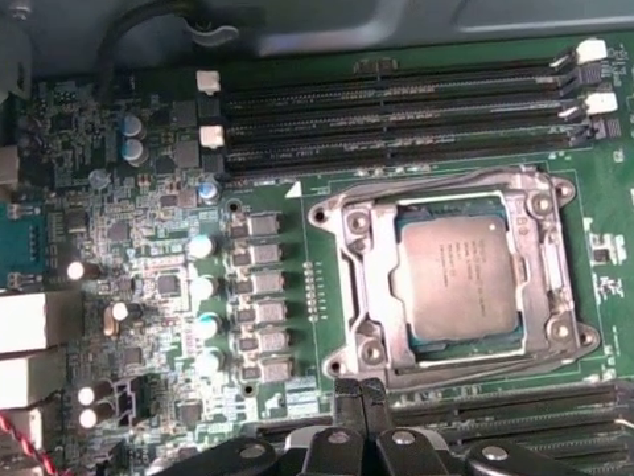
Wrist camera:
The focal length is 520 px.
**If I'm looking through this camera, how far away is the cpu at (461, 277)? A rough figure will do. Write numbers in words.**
nineteen centimetres

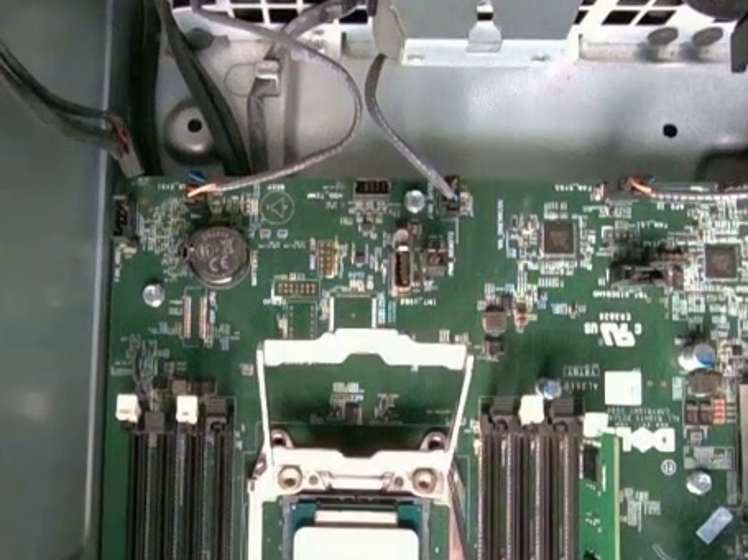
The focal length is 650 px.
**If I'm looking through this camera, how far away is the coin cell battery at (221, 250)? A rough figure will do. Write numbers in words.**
twenty-three centimetres

